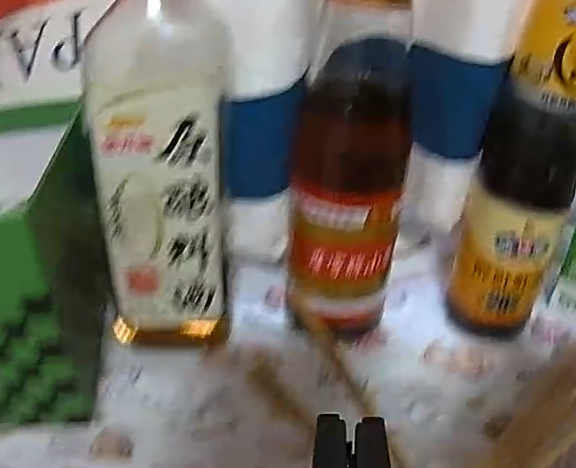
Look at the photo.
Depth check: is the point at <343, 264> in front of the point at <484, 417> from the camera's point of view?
Yes

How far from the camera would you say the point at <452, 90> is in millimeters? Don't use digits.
Two hundred eighty-one millimetres

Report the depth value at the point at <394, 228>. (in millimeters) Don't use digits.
Two hundred ninety-four millimetres

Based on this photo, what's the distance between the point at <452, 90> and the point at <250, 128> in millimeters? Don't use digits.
One hundred ten millimetres

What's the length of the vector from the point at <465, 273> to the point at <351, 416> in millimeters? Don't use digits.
One hundred twelve millimetres

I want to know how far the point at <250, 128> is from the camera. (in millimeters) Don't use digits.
Two hundred eighty-one millimetres

